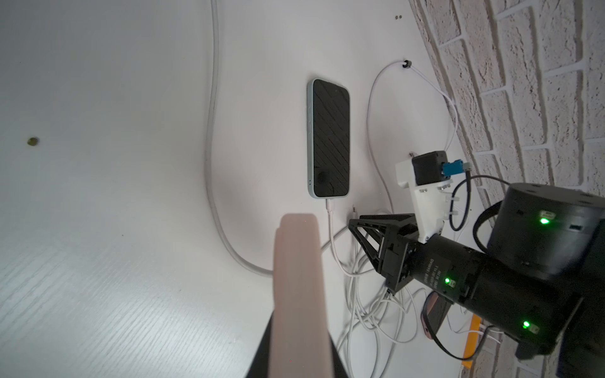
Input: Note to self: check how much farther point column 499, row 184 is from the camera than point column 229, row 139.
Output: 37.9 cm
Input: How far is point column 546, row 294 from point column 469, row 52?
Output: 44.9 cm
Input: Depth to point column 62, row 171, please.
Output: 15.8 cm
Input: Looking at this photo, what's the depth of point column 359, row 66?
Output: 34.2 cm
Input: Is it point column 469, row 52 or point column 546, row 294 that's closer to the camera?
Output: point column 546, row 294
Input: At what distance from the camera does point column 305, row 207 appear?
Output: 28.6 cm
